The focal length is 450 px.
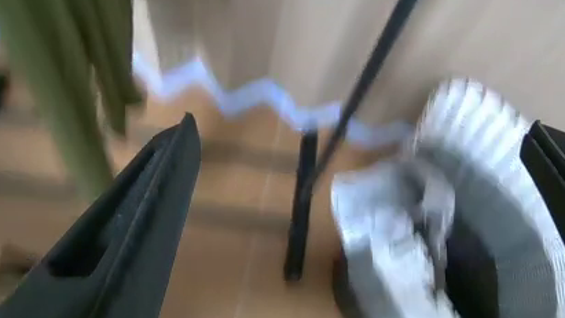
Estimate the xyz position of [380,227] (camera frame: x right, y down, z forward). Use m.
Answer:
(0.139, 0.097, 0.614)

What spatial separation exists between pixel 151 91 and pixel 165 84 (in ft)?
0.12

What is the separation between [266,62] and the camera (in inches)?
43.80

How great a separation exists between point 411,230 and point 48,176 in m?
0.76

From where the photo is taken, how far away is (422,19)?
29.82 inches

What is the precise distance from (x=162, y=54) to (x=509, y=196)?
839 millimetres

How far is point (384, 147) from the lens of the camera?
1137mm

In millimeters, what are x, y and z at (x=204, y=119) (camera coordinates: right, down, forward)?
(-182, -95, 1083)

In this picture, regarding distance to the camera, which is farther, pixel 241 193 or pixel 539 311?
pixel 241 193

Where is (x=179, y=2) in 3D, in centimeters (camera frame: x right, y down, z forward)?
(-21.2, -32.8, 95.4)

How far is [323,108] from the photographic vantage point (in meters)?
1.15

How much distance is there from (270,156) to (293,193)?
105 millimetres

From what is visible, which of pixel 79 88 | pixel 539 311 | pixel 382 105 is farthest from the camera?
pixel 382 105

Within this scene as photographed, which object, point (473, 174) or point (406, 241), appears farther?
point (473, 174)

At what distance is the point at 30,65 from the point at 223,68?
0.72 meters

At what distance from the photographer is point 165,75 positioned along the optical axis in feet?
3.63

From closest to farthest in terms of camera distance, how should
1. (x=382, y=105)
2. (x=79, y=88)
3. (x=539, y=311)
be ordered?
(x=79, y=88), (x=539, y=311), (x=382, y=105)

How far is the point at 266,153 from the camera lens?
3.509ft

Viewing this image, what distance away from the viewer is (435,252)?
0.58 metres

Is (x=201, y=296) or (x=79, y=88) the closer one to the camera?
(x=79, y=88)

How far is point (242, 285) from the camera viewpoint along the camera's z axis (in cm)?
95.3

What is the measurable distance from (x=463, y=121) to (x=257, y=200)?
1.587 ft

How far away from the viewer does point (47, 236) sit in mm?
930
